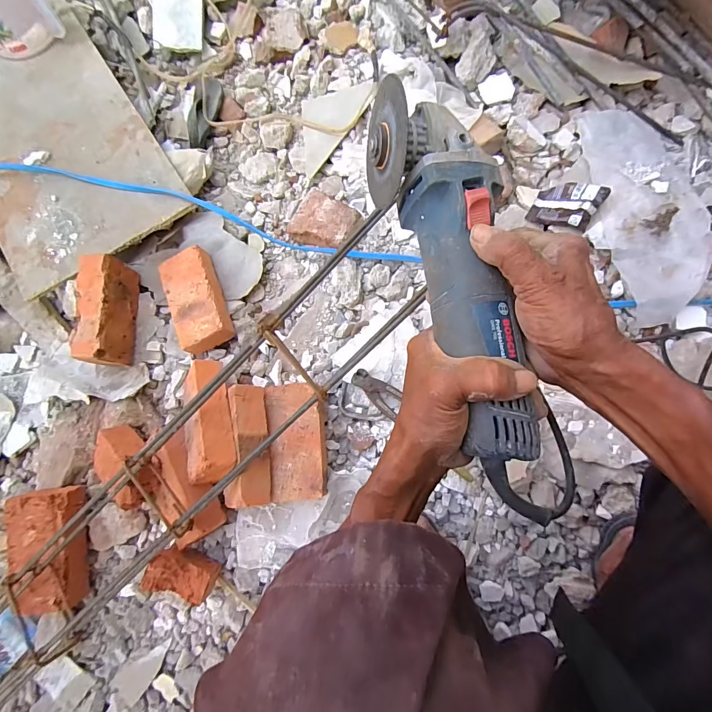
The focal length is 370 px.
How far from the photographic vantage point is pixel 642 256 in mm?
522

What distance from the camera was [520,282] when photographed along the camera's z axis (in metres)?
0.236

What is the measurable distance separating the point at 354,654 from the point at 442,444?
137 mm

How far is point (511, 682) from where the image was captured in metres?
0.140

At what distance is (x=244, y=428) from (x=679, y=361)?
2.013 ft

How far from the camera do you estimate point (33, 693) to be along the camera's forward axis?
57.0 cm

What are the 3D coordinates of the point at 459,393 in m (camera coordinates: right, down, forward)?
(0.064, 0.023, 0.229)

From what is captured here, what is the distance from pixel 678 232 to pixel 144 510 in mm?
877

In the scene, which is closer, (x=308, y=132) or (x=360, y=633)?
(x=360, y=633)

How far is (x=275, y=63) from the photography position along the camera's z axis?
2.236 ft

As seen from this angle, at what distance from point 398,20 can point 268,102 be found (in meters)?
0.279

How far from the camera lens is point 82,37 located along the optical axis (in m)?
0.662

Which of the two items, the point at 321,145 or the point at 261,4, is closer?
the point at 321,145

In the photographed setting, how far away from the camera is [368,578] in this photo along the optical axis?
0.139m

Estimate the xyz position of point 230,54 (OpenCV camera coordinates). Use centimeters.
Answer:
(-23.8, -57.5, 69.8)

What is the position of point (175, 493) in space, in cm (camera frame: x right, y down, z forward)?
(-24.0, 18.2, 50.0)

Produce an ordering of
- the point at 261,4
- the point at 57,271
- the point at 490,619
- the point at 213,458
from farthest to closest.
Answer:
the point at 261,4 → the point at 57,271 → the point at 490,619 → the point at 213,458

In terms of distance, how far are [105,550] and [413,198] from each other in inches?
25.91

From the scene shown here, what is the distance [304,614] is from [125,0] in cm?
106.1

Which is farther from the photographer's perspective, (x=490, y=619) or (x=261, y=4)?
(x=261, y=4)

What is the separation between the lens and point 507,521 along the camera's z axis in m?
0.538

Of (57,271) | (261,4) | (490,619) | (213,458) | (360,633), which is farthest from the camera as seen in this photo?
(261,4)

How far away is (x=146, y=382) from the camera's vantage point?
597mm
